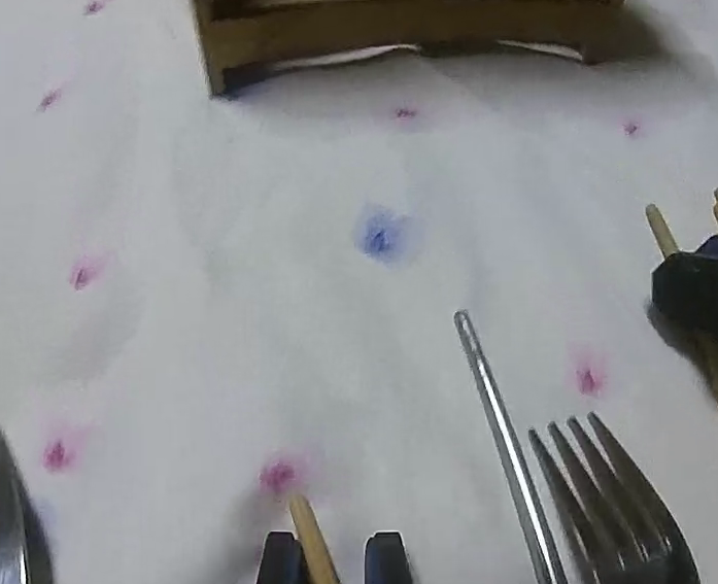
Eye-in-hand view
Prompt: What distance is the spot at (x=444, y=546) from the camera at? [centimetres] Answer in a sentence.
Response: Relative to the camera, the spot at (x=444, y=546) sits at a depth of 12 centimetres.

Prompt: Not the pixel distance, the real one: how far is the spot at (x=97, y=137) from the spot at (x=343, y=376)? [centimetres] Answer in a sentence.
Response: A string stretched from the spot at (x=97, y=137) to the spot at (x=343, y=376) would measure 11 centimetres.

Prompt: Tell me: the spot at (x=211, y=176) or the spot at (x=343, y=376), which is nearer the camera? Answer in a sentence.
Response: Of the spot at (x=211, y=176) and the spot at (x=343, y=376), the camera is closer to the spot at (x=343, y=376).

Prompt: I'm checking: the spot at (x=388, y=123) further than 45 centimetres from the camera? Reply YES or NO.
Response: NO.

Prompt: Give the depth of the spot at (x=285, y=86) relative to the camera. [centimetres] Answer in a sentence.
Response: Seen from the camera, the spot at (x=285, y=86) lies at a depth of 19 centimetres.

